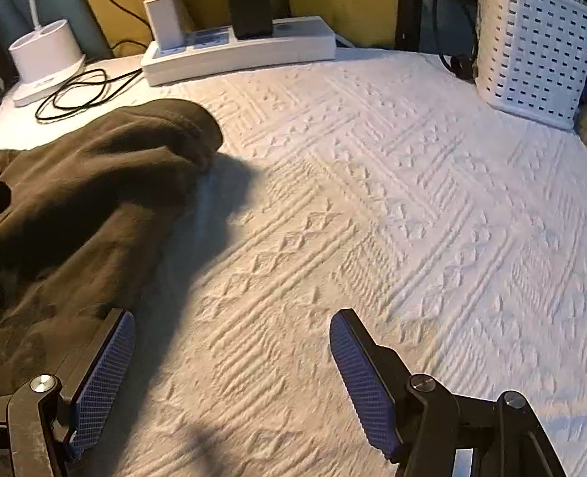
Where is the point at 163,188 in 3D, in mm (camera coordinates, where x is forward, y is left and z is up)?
(159, 64, 25)

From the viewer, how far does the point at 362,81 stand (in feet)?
0.878

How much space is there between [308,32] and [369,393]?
1.016 feet

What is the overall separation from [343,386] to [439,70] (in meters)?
0.294

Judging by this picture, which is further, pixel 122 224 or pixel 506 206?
pixel 506 206

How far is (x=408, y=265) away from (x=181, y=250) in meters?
0.115

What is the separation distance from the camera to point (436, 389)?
0.076 meters

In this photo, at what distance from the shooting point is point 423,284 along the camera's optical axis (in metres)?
0.154

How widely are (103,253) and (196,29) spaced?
0.303m

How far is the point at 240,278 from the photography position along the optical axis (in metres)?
0.161

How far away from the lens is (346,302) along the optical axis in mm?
151

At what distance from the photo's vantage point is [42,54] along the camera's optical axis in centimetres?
30.1

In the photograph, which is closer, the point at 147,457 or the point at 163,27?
the point at 147,457

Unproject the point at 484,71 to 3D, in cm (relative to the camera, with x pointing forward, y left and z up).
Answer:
(23.8, -17.3, 13.9)

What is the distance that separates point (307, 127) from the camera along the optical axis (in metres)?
0.230

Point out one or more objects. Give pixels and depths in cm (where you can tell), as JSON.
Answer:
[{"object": "white basket", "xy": [534, 53]}, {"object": "white power strip", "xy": [235, 50], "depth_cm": 27.8}, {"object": "garment", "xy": [80, 202], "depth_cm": 13.8}]

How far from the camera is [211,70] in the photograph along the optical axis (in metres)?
0.288

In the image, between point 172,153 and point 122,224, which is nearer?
point 122,224
